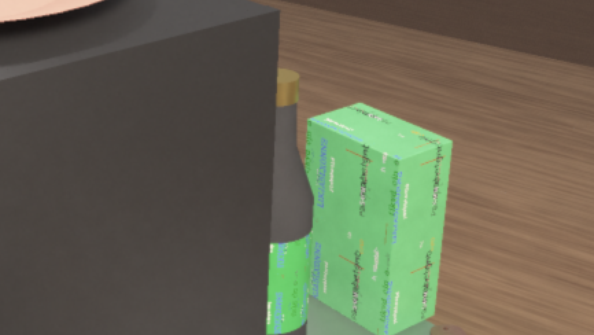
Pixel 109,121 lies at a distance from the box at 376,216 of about 312 mm.
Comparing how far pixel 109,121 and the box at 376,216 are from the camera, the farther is the box at 376,216.
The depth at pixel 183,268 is 728 mm.
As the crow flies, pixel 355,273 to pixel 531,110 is 539 mm.
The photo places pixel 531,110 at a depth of 1397 mm.
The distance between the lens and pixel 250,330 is 796 mm.
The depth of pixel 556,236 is 1108 mm.
